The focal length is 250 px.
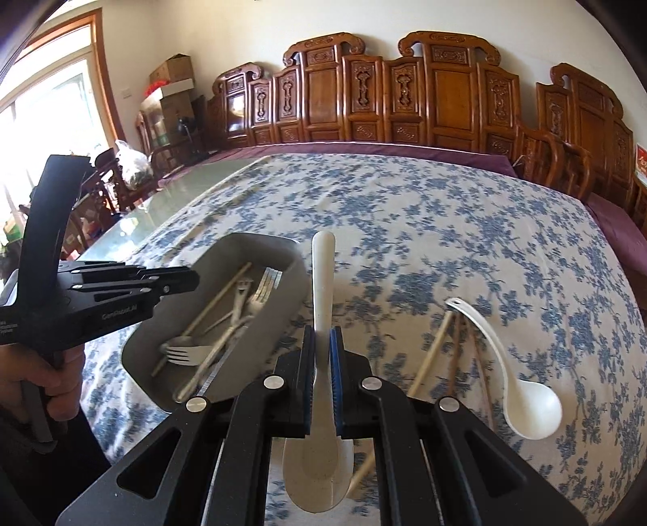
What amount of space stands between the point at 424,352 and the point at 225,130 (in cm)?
198.7

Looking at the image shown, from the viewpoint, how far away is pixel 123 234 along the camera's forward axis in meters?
0.543

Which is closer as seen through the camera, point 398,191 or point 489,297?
point 489,297

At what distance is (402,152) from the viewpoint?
0.956 metres

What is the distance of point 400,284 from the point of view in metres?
0.266

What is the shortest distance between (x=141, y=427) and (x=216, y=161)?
1594 millimetres

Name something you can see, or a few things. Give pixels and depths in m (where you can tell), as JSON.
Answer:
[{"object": "tray", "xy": [282, 299], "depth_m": 0.228}, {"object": "bare glass strip", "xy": [182, 194]}, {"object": "white ladle", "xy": [521, 400]}, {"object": "white spoon", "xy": [322, 283]}]

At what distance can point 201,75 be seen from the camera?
1.396 meters

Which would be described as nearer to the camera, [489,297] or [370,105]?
[489,297]

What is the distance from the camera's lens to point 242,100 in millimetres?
1391

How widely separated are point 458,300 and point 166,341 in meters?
0.316

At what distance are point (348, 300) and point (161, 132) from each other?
6.783ft

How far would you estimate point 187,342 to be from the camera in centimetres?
24.1

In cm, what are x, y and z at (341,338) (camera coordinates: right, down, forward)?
(0.9, 3.0, 11.1)

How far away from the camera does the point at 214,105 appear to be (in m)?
1.513

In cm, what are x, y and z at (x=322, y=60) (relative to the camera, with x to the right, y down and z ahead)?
(0.5, -119.5, 102.5)

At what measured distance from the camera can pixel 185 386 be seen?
0.672ft

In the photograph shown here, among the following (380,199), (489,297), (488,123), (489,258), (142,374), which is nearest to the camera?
(142,374)
